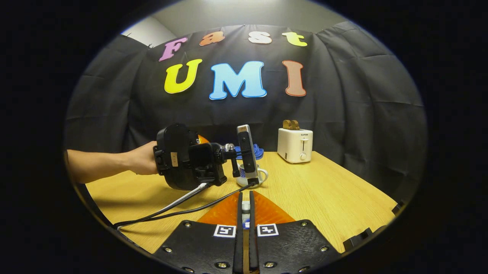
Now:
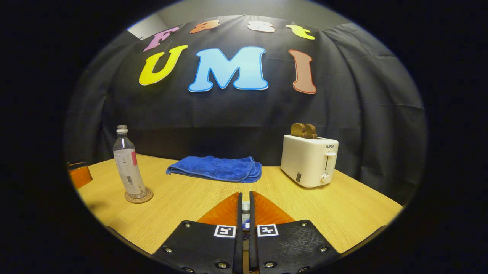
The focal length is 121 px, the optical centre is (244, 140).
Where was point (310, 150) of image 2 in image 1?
[292, 137]
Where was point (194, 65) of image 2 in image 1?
[210, 78]
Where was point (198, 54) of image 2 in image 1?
[212, 68]
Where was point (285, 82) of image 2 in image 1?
[280, 88]
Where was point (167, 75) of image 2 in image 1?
[191, 85]
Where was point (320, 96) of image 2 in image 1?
[309, 97]
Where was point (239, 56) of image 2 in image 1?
[244, 70]
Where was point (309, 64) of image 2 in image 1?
[300, 71]
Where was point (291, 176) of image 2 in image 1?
[282, 156]
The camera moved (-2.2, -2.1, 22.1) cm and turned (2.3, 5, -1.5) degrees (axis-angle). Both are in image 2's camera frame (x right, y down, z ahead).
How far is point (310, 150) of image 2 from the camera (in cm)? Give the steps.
In image 1: (292, 137)
Lens distortion: too large to triangulate
Estimated depth ≈ 29.8 cm
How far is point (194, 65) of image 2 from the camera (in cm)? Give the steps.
In image 1: (210, 78)
Lens distortion: too large to triangulate
Estimated depth ≈ 44.3 cm
